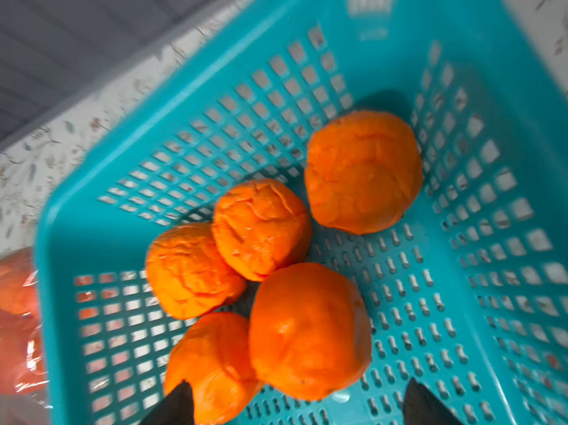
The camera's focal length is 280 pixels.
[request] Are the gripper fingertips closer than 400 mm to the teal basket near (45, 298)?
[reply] yes
